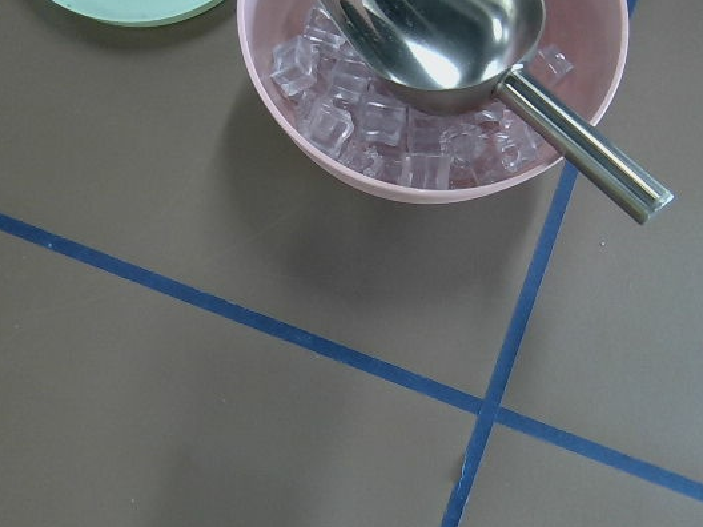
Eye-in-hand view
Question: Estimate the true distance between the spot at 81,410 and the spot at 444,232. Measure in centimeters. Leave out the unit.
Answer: 24.3

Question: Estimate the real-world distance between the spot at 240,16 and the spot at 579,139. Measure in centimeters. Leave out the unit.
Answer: 17.7

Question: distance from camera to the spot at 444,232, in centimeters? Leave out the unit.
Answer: 38.8

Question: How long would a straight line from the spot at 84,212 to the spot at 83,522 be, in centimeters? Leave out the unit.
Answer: 18.4

